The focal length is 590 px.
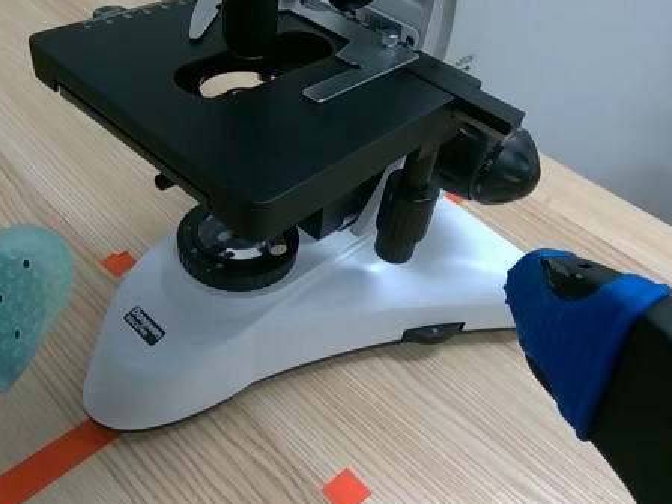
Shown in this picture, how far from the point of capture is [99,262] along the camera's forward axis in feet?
1.32

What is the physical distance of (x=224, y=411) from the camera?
13.24 inches

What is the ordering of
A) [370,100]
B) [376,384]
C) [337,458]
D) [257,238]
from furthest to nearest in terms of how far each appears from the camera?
1. [376,384]
2. [337,458]
3. [370,100]
4. [257,238]

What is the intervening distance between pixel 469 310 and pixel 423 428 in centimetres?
7.9

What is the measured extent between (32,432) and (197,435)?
0.09 metres

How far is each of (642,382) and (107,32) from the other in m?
0.24

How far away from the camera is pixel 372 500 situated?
0.31 meters

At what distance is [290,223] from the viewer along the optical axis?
0.653 feet

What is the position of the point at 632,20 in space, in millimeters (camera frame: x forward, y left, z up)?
(1181, -597, 467)

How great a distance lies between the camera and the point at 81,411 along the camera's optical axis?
12.73 inches

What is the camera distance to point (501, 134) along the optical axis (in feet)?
0.81

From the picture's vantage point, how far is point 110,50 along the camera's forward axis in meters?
0.24

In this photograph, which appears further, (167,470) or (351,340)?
(351,340)

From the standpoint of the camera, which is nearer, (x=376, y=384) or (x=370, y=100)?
(x=370, y=100)

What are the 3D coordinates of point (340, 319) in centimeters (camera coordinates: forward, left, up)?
(33.7, -0.2, -3.9)

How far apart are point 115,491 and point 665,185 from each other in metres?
1.47

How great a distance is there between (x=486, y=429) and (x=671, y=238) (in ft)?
0.96

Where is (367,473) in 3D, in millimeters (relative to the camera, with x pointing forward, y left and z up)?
(324, -17, -122)

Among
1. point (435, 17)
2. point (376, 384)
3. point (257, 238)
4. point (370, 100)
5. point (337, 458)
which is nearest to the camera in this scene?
point (257, 238)

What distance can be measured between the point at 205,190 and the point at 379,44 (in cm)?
12.6

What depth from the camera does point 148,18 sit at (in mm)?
260

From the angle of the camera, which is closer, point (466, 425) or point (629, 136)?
point (466, 425)

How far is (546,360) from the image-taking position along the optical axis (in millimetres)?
107
